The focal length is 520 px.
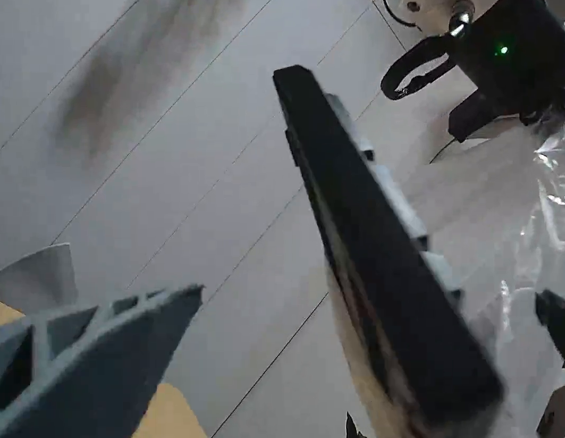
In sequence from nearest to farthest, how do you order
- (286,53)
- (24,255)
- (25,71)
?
1. (25,71)
2. (24,255)
3. (286,53)

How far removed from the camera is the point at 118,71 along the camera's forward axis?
209.1 centimetres

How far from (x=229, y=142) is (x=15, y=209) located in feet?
3.011

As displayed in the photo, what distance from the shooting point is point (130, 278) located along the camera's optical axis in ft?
7.978

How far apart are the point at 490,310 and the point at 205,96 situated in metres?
2.178

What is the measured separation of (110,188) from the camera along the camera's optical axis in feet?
7.373

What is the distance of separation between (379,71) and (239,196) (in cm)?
99.5

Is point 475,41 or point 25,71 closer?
point 475,41

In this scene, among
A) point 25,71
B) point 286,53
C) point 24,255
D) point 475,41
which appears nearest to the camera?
point 475,41

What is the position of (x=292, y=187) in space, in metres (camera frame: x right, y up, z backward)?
(0.038, 0.152, -2.677)

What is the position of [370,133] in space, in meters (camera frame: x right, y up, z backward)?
(0.435, 0.428, -2.605)

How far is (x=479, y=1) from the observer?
26.9 cm

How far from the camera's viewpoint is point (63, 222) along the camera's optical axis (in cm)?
221.5

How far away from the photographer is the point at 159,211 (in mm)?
2379

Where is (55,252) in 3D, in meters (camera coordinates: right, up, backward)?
(-0.936, -0.146, -2.210)

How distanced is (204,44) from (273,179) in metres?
0.745

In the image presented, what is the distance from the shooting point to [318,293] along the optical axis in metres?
2.449

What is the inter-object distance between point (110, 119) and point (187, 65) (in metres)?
0.385

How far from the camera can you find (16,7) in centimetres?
184.9

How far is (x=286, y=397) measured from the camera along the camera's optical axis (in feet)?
7.607

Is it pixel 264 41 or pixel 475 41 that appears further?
pixel 264 41

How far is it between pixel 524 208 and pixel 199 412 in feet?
8.089

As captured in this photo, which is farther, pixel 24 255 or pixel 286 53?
pixel 286 53
